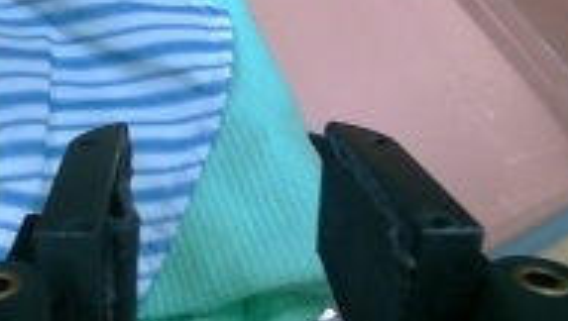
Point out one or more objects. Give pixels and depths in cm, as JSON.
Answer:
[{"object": "green cloth", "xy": [242, 206], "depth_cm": 19.1}]

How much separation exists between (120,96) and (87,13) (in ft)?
0.094

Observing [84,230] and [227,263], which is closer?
[84,230]

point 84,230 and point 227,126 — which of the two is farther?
point 227,126

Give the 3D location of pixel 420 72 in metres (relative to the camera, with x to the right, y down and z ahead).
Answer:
(0.051, -0.034, 0.262)

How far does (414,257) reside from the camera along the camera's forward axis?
7.9 centimetres

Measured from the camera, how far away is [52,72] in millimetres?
192

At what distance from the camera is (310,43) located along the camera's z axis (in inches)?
10.10

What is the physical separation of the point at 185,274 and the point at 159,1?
8.8 cm

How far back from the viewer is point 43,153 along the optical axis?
0.574 ft

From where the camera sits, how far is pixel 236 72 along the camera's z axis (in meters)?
0.209

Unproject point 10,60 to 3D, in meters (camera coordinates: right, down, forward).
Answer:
(-0.082, -0.030, 0.182)

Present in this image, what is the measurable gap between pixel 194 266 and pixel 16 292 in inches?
4.84

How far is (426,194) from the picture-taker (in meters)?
0.085

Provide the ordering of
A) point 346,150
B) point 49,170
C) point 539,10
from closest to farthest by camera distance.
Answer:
point 346,150 < point 49,170 < point 539,10

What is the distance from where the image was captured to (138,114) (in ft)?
0.640

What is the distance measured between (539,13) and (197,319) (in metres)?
0.188

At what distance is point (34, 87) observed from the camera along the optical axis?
0.180 meters
